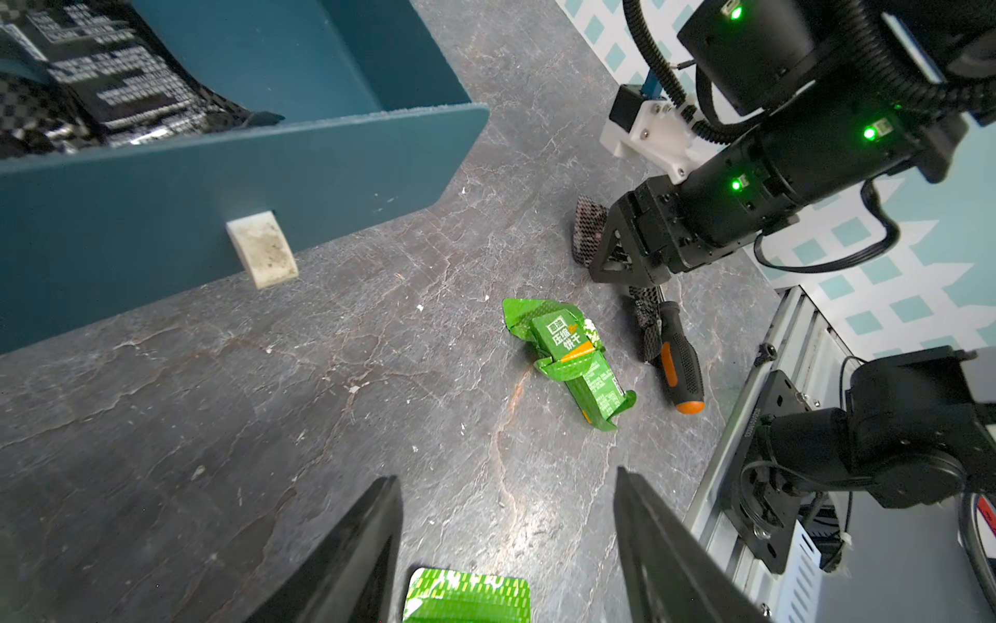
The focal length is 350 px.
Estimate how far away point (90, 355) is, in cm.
15.6
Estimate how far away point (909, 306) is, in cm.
45.2
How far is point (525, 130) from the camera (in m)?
0.374
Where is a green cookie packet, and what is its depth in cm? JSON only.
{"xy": [551, 325], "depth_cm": 25.2}
